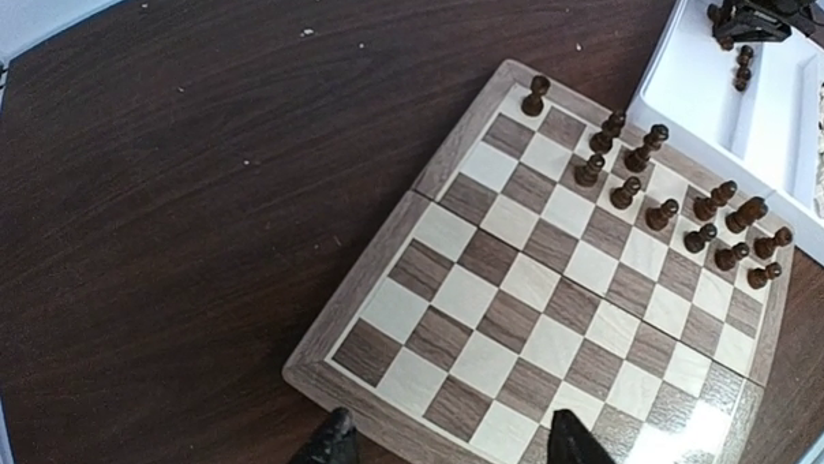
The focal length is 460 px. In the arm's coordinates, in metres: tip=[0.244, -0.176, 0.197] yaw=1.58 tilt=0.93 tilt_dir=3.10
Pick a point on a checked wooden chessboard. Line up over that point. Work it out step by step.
Checked wooden chessboard: pixel (510, 299)
Where the gripper would land: (433, 426)
Offset right in the picture ≈ 0.046 m
Offset up in the picture ≈ 0.077 m
Picture right, in the arm's axes = (cos(yaw), sin(yaw)) = (cos(1.58), sin(1.58)) = (-0.009, 1.000)
Picture up, in the arm's axes = (-sin(yaw), cos(yaw)) = (-1.000, -0.009)
Move = offset right × picture right + offset up × picture up = 0.046 × (-0.009, 1.000) + 0.077 × (-1.000, -0.009) = (-0.077, 0.045) m
Target = tip + move = (0.244, -0.176) + (-0.077, 0.045) = (0.167, -0.131) m
Distance to move = √((-0.077)² + 0.045²) = 0.089 m
Lined up to begin with (within 0.02 m)? 0.089 ≥ 0.02, so no
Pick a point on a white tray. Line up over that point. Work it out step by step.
White tray: pixel (756, 135)
Where the gripper would land: (433, 426)
Offset right in the picture ≈ 0.308 m
Offset up in the picture ≈ 0.235 m
Picture right, in the arm's axes = (cos(yaw), sin(yaw)) = (cos(1.58), sin(1.58)) = (-0.009, 1.000)
Picture up, in the arm's axes = (-sin(yaw), cos(yaw)) = (-1.000, -0.009)
Move = offset right × picture right + offset up × picture up = 0.308 × (-0.009, 1.000) + 0.235 × (-1.000, -0.009) = (-0.238, 0.306) m
Target = tip + move = (0.244, -0.176) + (-0.238, 0.306) = (0.006, 0.130) m
Distance to move = √((-0.238)² + 0.306²) = 0.388 m
Lined up to begin with (within 0.02 m)? 0.388 ≥ 0.02, so no
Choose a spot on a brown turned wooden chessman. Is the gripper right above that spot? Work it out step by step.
Brown turned wooden chessman: pixel (707, 206)
Where the gripper would land: (433, 426)
Offset right in the picture ≈ 0.195 m
Offset up in the picture ≈ 0.139 m
Picture right, in the arm's axes = (cos(yaw), sin(yaw)) = (cos(1.58), sin(1.58)) = (-0.009, 1.000)
Picture up, in the arm's axes = (-sin(yaw), cos(yaw)) = (-1.000, -0.009)
Move = offset right × picture right + offset up × picture up = 0.195 × (-0.009, 1.000) + 0.139 × (-1.000, -0.009) = (-0.141, 0.194) m
Target = tip + move = (0.244, -0.176) + (-0.141, 0.194) = (0.103, 0.018) m
Distance to move = √((-0.141)² + 0.194²) = 0.240 m
Lined up (within 0.02 m)? 0.240 ≥ 0.02, so no
